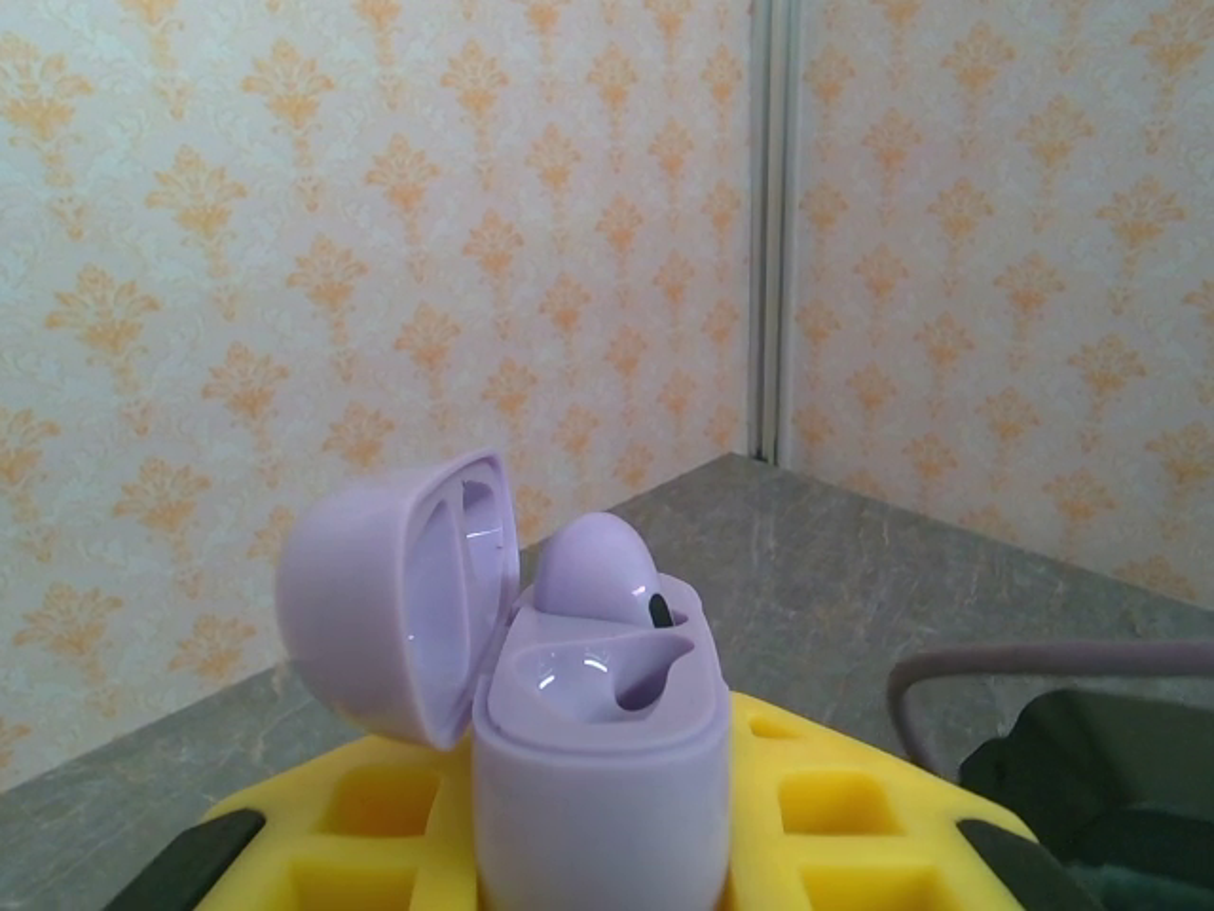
Prompt: Quick one: tapping the lid to move it nearer the seated earbud at (598, 570). left or right side, as seen in the image? Answer in JSON.
Response: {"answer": "left"}

Prompt: If the lid is the target, which direction of camera turn would correct the aim, left or right? Answer in JSON.
Response: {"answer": "left"}

